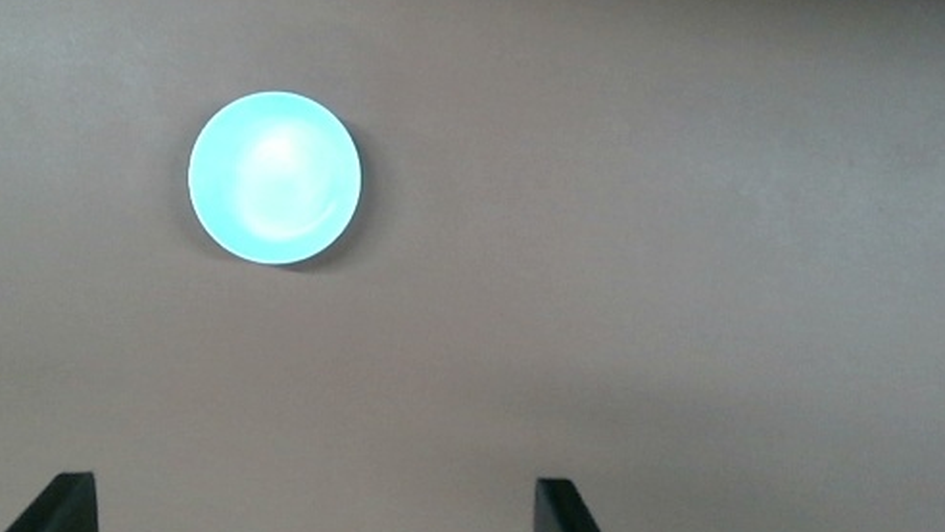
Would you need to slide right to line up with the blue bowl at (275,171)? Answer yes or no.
no

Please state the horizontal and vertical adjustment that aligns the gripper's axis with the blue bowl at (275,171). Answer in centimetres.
left 5.7, up 5.3

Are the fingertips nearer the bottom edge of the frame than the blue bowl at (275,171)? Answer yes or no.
yes

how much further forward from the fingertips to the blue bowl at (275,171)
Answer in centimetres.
40.1

